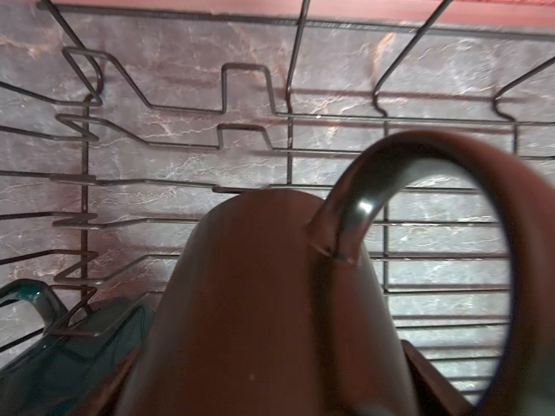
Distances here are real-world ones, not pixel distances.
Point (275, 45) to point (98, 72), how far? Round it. 6 inches
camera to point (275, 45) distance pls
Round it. 9 inches
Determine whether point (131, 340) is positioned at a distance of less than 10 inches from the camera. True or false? true
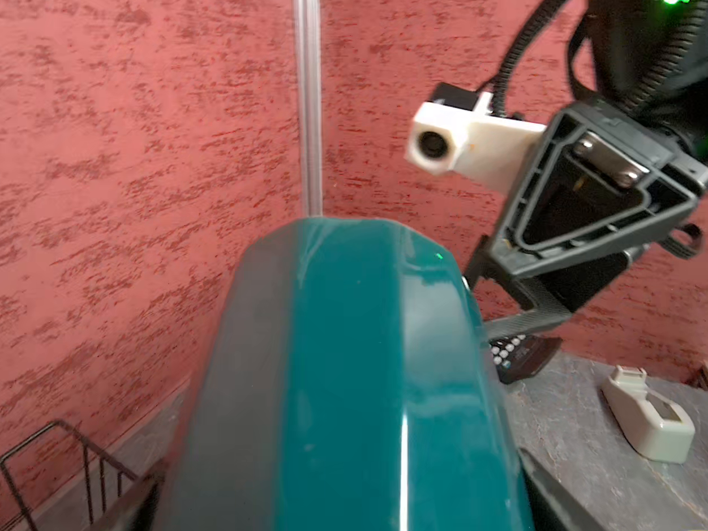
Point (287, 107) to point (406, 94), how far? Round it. 9 inches
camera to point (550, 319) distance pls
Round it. 9 inches
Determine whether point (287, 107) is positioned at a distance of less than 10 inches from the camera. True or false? false
